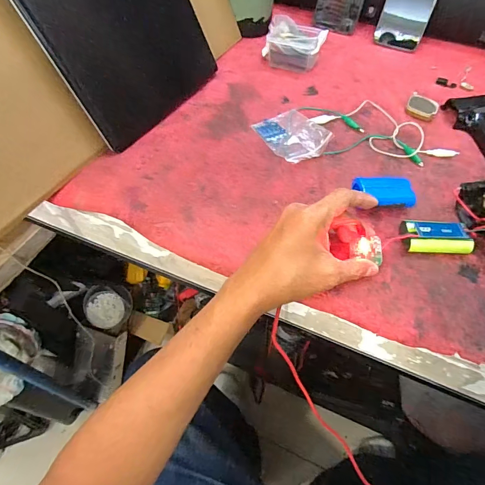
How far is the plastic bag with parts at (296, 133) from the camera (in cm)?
47.6
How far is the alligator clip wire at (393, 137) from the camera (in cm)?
49.2
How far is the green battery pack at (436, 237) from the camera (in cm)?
38.6
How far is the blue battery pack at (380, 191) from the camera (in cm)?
41.3
